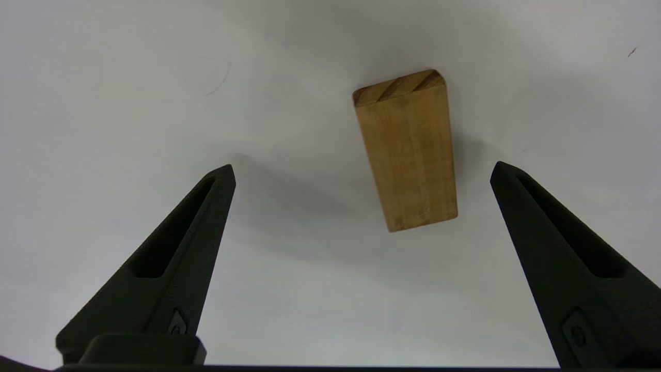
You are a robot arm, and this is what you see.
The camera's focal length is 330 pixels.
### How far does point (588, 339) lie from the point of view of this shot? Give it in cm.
7.5 cm.

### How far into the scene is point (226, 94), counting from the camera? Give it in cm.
13.2 cm.

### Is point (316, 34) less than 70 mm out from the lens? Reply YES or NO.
NO.

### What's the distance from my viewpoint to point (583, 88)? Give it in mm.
136 mm.

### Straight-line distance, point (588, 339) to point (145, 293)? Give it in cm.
10.0 cm.

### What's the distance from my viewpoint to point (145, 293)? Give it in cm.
7.2 cm.

